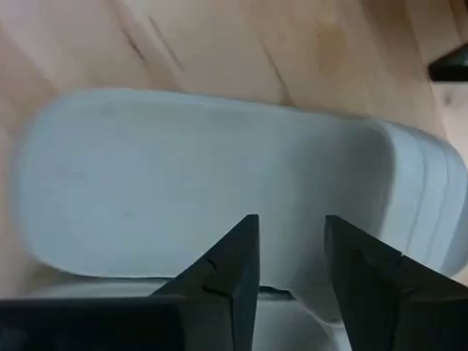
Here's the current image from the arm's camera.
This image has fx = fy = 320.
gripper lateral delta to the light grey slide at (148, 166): left 6 centimeters
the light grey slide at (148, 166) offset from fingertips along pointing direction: 3 centimeters
